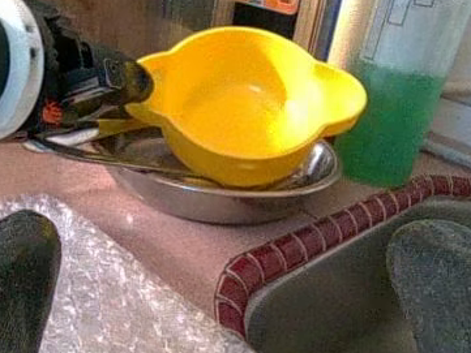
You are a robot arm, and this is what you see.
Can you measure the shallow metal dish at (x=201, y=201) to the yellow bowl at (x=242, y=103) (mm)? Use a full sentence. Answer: Going straight from the shallow metal dish at (x=201, y=201) to the yellow bowl at (x=242, y=103) covers 97 millimeters.
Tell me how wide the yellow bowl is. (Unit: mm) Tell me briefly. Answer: The yellow bowl has a width of 111 millimeters.
